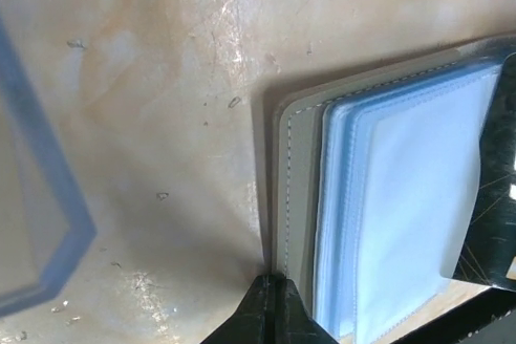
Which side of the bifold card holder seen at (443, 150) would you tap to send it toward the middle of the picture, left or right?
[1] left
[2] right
2
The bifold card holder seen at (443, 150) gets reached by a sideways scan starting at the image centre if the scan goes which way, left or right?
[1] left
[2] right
2
